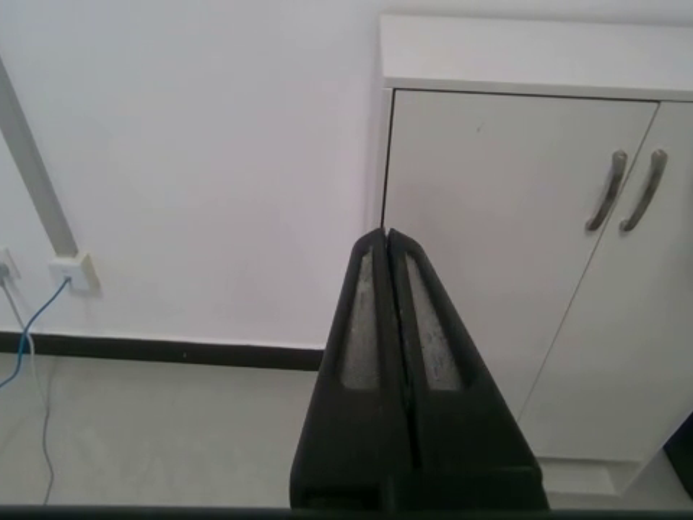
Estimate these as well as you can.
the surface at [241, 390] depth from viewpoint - 0.991 metres
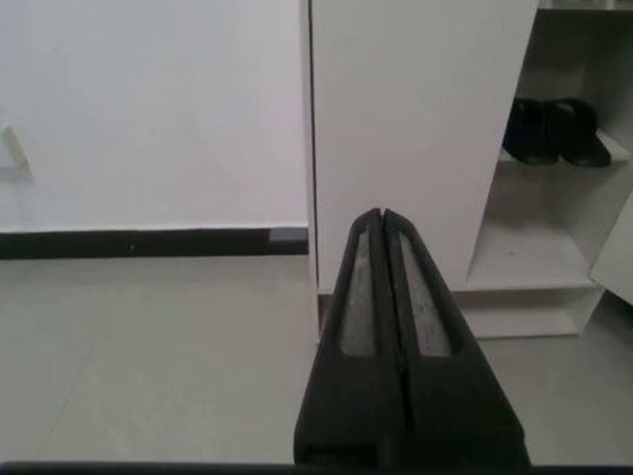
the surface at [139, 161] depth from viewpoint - 0.807 metres
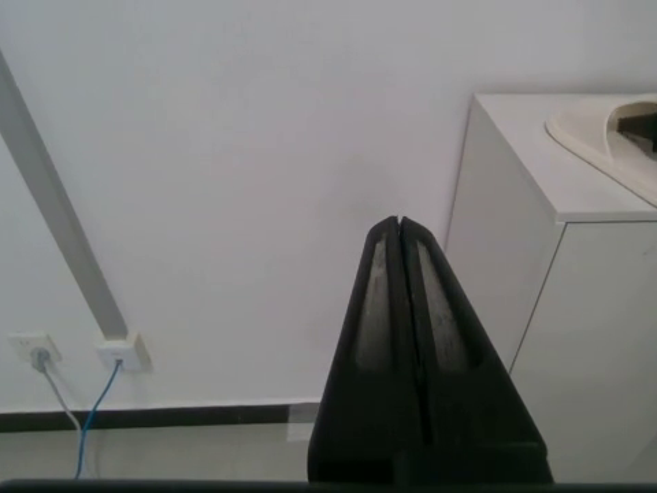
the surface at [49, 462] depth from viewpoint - 0.930 metres
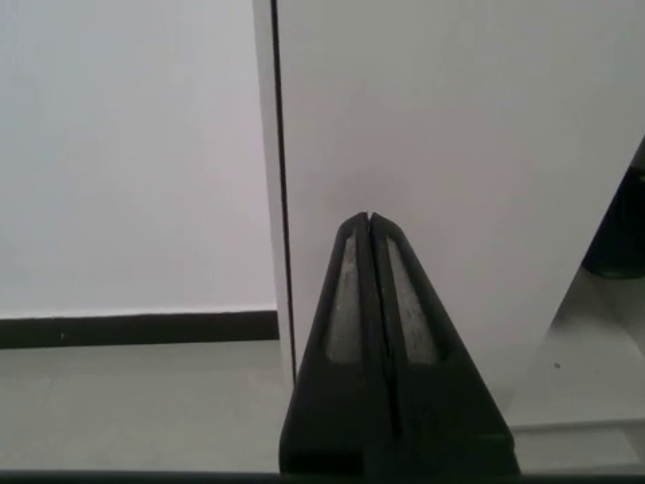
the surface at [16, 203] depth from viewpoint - 0.572 metres
